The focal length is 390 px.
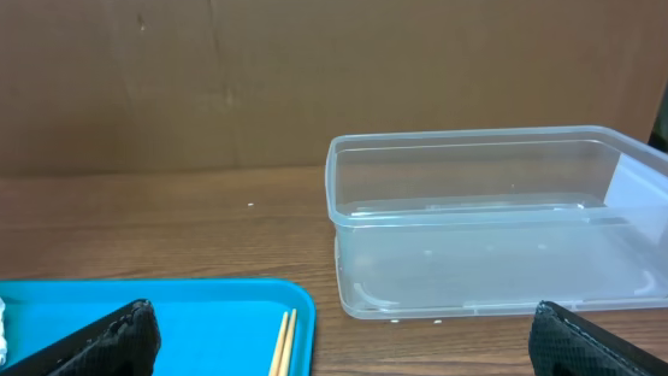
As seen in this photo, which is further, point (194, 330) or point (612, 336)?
point (194, 330)

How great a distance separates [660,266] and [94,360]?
394 millimetres

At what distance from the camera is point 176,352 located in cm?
31.7

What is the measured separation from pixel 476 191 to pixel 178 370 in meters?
0.364

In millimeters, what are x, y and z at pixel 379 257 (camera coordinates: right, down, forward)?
(36, 54, 306)

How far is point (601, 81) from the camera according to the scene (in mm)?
572

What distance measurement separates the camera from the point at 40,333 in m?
0.343

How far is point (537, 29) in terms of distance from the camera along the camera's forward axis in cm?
53.8

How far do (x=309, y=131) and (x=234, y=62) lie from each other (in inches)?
5.97

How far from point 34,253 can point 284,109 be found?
0.363 meters

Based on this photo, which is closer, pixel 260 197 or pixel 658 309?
pixel 658 309

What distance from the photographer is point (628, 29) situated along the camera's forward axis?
53.5 cm

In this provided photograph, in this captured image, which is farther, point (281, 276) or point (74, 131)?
point (74, 131)

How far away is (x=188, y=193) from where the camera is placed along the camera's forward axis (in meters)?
0.573

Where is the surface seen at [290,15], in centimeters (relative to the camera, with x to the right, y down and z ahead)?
(-5.9, -23.8, 53.1)

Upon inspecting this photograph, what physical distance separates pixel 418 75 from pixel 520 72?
15.2 cm

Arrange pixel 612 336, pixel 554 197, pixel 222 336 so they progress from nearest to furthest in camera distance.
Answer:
1. pixel 612 336
2. pixel 222 336
3. pixel 554 197

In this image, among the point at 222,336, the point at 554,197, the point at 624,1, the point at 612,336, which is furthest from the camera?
the point at 624,1

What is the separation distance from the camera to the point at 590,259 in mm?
306

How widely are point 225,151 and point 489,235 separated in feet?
1.500

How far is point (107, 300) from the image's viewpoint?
14.69 inches

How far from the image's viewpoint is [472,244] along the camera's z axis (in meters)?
0.296

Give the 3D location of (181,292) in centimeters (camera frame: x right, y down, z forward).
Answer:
(-14.2, 9.7, 36.9)
